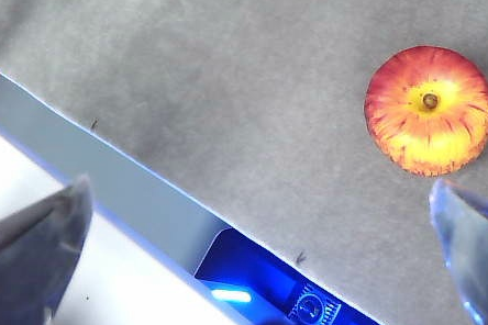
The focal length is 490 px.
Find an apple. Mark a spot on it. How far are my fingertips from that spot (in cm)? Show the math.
Where the fingertips would meet: pixel (265, 193), depth ≈ 13.4 cm
Apple: pixel (429, 100), depth ≈ 26.7 cm
Ahead = object depth - fingertip depth = 26.7 - 13.4 = 13.3 cm
Right of the fingertips ≈ 8.8 cm
Down from the fingertips ≈ -2.5 cm
Straight-line distance = √(ahead² + right² + down²) = √(13.3² + 8.8² + (-2.5)²) = 16.1 cm
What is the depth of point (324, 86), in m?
0.360
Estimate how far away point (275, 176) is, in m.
0.356
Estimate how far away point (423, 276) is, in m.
0.299
